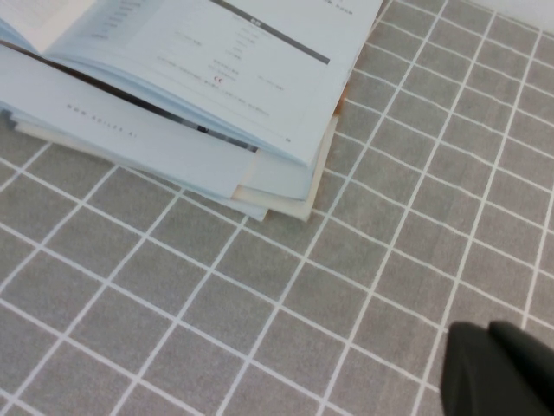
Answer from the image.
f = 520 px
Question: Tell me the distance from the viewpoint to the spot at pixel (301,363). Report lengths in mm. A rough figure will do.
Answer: 311mm

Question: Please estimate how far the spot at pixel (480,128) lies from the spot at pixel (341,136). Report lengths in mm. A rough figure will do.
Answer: 125mm

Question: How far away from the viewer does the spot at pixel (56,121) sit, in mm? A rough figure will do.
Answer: 356mm

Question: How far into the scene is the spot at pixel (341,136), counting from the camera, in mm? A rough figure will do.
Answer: 413mm

